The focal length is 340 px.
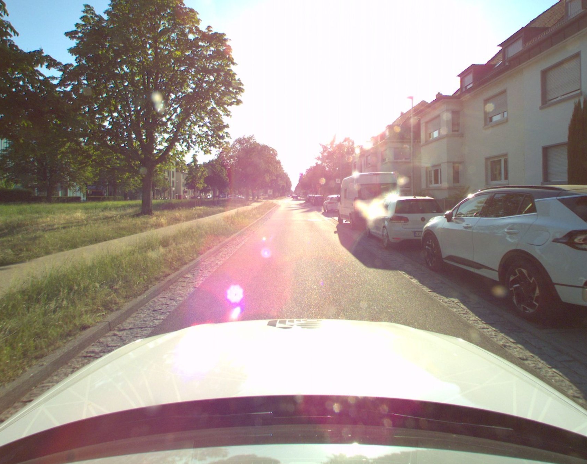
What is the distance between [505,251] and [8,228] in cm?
1550

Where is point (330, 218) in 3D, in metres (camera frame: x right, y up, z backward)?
(2.49, 0.98, -22.65)

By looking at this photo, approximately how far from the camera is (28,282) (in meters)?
4.64

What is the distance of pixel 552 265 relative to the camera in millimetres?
3772

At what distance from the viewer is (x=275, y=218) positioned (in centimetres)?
2244

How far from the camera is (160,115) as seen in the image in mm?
14205

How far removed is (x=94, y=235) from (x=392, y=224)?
9027mm

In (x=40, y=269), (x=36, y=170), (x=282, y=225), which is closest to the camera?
(x=40, y=269)

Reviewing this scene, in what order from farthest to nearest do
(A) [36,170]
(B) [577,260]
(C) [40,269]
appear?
(A) [36,170], (C) [40,269], (B) [577,260]

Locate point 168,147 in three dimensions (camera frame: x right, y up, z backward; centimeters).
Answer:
(-704, 467, -1835)

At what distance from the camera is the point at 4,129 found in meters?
8.20

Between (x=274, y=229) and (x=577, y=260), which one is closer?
(x=577, y=260)

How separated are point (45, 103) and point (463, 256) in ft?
31.6

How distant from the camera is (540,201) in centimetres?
415

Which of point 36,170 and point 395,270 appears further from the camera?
point 36,170

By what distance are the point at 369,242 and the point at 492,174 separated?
13343mm

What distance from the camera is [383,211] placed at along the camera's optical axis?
1005 cm

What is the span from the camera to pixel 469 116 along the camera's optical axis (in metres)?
18.7

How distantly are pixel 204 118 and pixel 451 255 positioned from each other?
50.3 feet

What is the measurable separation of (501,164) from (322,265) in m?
14.6

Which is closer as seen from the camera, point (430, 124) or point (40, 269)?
point (40, 269)

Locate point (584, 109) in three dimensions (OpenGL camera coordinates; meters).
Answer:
(9.62, 4.00, -10.81)

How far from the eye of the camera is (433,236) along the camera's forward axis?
266 inches
